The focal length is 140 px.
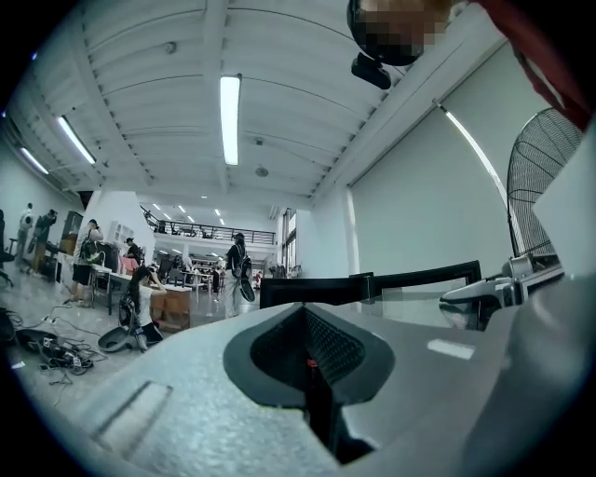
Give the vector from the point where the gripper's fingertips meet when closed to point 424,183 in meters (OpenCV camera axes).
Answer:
(1.227, -0.567, 0.975)

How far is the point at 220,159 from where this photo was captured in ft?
6.22

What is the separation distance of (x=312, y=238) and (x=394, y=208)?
193.9cm

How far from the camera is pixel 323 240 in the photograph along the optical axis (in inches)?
104.49

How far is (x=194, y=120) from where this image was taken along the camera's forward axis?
1.31 metres

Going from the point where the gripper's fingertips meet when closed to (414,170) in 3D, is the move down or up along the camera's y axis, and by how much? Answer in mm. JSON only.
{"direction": "up", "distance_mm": 734}

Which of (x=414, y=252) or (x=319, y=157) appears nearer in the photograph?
(x=414, y=252)

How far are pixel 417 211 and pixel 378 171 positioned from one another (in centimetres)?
83.1

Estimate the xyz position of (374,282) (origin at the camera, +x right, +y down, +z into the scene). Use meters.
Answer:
(0.250, 0.162, 0.426)

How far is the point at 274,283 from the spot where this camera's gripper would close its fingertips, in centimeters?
32.2

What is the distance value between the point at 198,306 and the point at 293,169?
3.76m

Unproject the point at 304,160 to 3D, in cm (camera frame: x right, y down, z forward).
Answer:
(6.3, -124.7, 220.9)

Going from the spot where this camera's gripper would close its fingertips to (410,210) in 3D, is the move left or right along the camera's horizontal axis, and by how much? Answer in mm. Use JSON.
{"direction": "right", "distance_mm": 1147}

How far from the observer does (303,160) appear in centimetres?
220.9

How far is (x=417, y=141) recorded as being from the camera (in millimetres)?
1098

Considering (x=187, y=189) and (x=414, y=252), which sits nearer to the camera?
(x=414, y=252)

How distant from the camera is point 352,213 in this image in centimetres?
215.9

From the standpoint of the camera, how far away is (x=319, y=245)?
9.089 ft

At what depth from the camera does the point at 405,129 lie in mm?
1176

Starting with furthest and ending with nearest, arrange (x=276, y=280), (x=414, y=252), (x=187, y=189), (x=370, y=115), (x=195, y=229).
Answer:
(x=195, y=229), (x=187, y=189), (x=370, y=115), (x=414, y=252), (x=276, y=280)

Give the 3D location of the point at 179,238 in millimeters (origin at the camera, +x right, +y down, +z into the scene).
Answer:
(-4466, 131, 4246)

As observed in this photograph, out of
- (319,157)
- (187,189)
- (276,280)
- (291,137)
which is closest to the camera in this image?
(276,280)

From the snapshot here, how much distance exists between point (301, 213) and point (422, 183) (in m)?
3.22

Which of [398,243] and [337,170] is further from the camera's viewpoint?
[337,170]

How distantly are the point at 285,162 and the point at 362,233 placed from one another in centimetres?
170.7

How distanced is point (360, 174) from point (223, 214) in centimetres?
460.9

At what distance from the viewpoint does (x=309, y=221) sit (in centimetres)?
343.4
